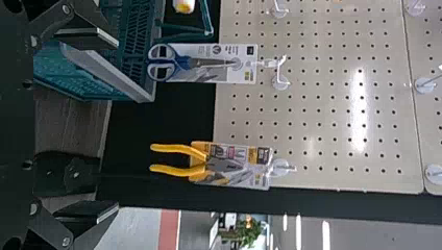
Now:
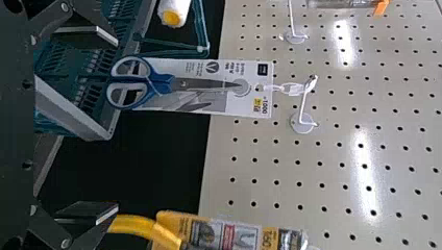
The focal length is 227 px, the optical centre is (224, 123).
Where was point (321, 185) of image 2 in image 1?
[289, 124]
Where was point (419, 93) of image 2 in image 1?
[365, 56]
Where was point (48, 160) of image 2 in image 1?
[107, 115]
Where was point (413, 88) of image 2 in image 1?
[362, 52]
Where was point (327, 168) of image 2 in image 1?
[294, 112]
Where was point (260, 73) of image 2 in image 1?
[248, 53]
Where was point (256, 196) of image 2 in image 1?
[248, 132]
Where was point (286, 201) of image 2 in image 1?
[267, 134]
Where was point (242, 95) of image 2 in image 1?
[237, 69]
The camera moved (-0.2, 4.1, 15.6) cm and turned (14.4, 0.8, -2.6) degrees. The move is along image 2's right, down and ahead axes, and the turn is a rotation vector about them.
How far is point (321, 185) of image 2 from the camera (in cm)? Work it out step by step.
In image 1: (289, 124)
Lens distortion: small
Corrected for the turn = (289, 124) rotated by (-14.4, -0.8, 2.6) degrees = (286, 185)
Shift in x = 286 - 321 = -35 px
Pixels from centre = 286 - 224 = 62 px
Depth = (focal length × move right - pixels from centre × move ahead) / shift = (227 × (-0.2) - 62 × 15.6) / (-35) = (-45.4 - 967.2) / (-35) = -1012.6 / (-35) = 28.9 cm
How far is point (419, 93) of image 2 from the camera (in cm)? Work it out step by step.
In image 1: (365, 56)
Lens distortion: small
Corrected for the turn = (365, 56) rotated by (-14.4, -0.8, 2.6) degrees = (357, 121)
Shift in x = 357 - 419 = -62 px
Pixels from centre = 357 - 224 = 133 px
Depth = (focal length × move right - pixels from centre × move ahead) / shift = (227 × (-0.2) - 133 × 15.6) / (-62) = (-45.4 - 2074.8) / (-62) = -2120.2 / (-62) = 34.2 cm
